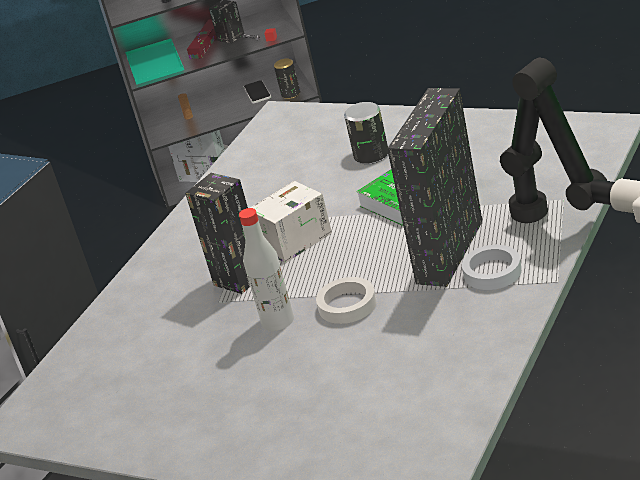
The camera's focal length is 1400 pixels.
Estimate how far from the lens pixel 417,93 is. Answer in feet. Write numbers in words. Seventeen feet.
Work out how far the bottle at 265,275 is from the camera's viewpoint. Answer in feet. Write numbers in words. Eight feet.
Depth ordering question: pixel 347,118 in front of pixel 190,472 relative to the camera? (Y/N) N.
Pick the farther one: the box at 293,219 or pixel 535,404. Pixel 535,404.
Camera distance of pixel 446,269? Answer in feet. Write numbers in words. Eight feet.
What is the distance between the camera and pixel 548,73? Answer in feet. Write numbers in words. Eight feet.
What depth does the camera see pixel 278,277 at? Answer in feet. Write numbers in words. Eight feet.
